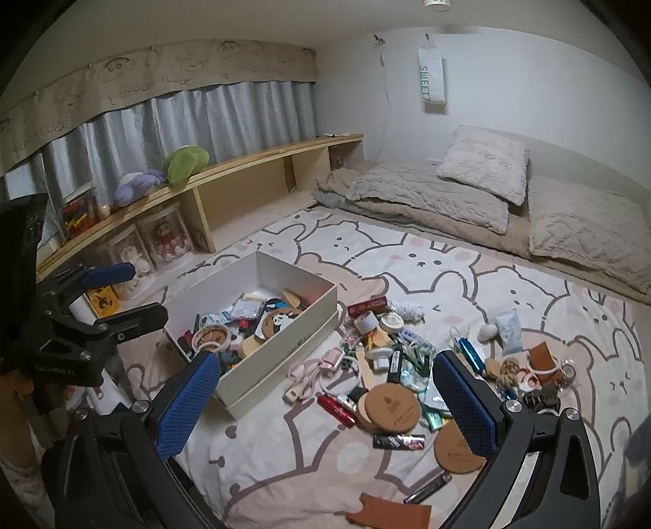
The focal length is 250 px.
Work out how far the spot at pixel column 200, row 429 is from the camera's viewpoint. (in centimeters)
35.4 centimeters
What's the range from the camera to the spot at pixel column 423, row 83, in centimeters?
84.0 centimeters
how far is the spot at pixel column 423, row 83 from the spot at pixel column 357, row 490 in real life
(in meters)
1.405 meters
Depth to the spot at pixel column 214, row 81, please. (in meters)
0.796 meters
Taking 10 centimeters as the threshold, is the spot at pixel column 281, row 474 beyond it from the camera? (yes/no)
yes
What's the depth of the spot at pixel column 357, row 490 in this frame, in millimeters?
264 millimeters
